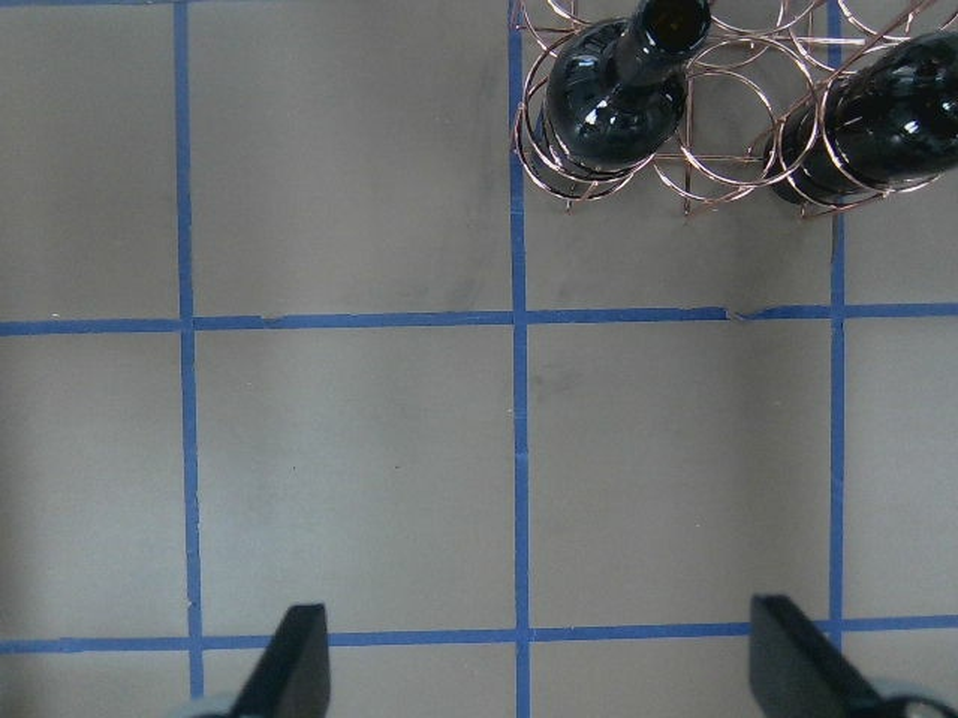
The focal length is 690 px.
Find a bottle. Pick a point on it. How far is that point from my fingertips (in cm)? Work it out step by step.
Where the fingertips would meet: at (534, 614), depth ≈ 16.0 cm
Bottle: at (614, 105), depth ≈ 32.7 cm
Ahead = object depth − fingertip depth = 32.7 − 16.0 = 16.7 cm
Right of the fingertips ≈ 4.9 cm
Down from the fingertips ≈ -17.8 cm
Distance = √(ahead² + right² + down²) = √(16.7² + 4.9² + (-17.8)²) = 24.9 cm
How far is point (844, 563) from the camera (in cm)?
52.4
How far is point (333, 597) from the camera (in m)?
0.518
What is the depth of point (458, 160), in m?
0.507
